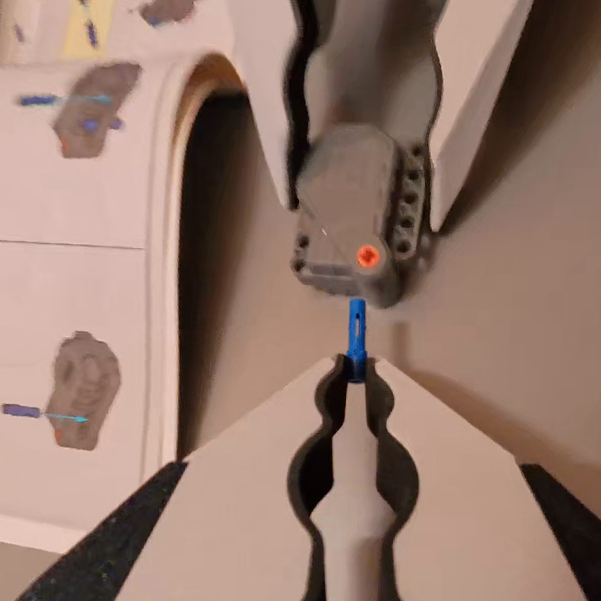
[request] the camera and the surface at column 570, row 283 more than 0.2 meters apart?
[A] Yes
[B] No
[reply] B
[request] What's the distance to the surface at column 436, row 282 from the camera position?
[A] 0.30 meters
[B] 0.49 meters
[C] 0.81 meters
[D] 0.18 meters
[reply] D
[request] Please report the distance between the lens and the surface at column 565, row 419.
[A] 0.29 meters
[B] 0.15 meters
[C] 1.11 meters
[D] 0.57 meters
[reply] B
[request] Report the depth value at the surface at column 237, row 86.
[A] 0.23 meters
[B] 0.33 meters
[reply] A
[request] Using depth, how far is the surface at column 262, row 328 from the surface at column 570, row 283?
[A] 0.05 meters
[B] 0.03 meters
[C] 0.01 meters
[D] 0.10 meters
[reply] D
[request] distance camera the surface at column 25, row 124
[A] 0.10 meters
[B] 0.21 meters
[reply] B
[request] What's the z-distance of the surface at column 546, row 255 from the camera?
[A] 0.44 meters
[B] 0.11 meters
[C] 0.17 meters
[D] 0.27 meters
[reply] C
